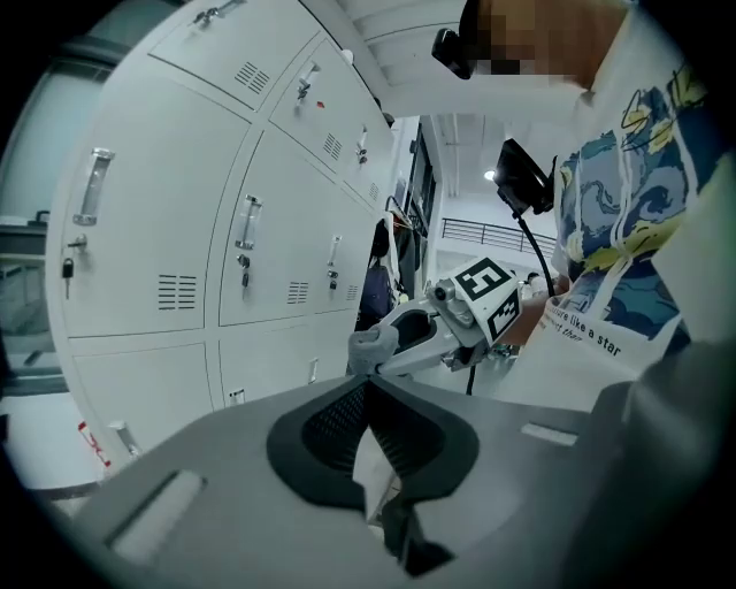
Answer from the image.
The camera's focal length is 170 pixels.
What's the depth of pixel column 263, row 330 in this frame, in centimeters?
Depth: 39.1 cm.
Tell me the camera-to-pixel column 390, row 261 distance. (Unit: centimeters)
It's 132.1 cm away.
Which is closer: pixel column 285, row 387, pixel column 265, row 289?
Pixel column 265, row 289.
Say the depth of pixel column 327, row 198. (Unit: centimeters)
About 47.1 cm from the camera.
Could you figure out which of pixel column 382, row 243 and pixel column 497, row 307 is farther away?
Pixel column 382, row 243 is farther.
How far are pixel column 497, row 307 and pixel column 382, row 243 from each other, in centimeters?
Close to 122.7 cm.
